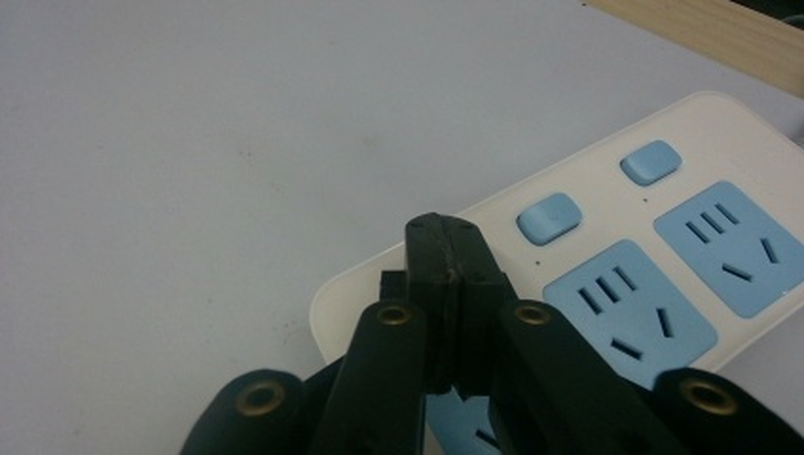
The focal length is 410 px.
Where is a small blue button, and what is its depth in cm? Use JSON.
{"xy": [548, 220], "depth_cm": 11.7}
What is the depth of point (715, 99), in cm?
14.4
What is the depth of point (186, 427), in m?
0.118
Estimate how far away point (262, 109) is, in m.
0.178
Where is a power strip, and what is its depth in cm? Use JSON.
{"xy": [643, 236], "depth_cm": 11.7}
